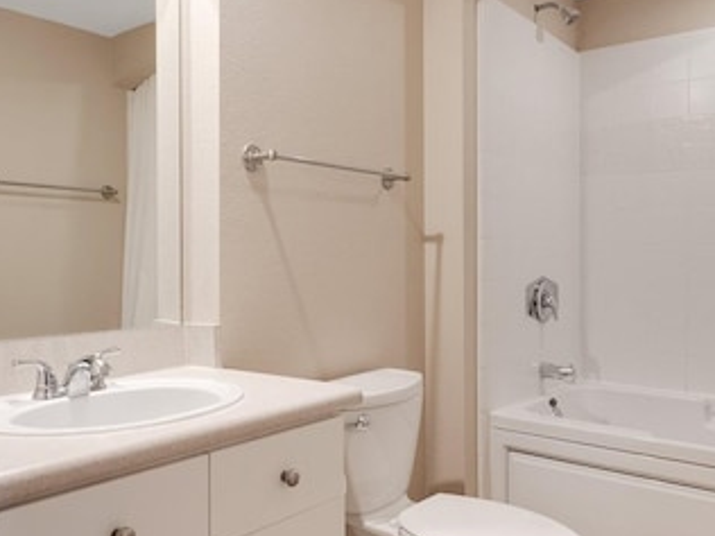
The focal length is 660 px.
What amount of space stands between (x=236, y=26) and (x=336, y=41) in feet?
1.38

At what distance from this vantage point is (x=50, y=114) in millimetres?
1580

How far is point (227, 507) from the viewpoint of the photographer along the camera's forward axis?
1215 mm

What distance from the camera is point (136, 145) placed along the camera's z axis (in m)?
1.74

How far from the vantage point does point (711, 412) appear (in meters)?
2.94

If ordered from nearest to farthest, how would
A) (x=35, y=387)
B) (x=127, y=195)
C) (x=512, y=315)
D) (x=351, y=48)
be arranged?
(x=35, y=387) < (x=127, y=195) < (x=351, y=48) < (x=512, y=315)

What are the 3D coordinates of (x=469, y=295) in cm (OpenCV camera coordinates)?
(41, 10, 247)

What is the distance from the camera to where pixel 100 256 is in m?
1.66

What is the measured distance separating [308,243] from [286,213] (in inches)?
5.1

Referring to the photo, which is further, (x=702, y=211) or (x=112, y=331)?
(x=702, y=211)

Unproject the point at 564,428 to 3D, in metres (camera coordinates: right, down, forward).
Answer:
(0.73, 0.57, 2.40)

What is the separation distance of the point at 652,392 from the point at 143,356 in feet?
7.85

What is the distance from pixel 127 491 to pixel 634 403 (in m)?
2.64

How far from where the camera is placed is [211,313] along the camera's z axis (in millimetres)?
1759

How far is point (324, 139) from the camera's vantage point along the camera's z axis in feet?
6.75

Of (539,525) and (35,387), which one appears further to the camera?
(539,525)

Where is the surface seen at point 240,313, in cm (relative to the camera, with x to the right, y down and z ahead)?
(-32, 12, 181)

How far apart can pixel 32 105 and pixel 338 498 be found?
1.16 metres

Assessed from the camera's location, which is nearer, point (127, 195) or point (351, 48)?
point (127, 195)

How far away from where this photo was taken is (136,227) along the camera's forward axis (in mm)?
1731

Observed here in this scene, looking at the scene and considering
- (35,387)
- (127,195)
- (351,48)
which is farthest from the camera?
(351,48)

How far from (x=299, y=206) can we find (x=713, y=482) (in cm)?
154

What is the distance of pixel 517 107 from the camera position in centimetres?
280
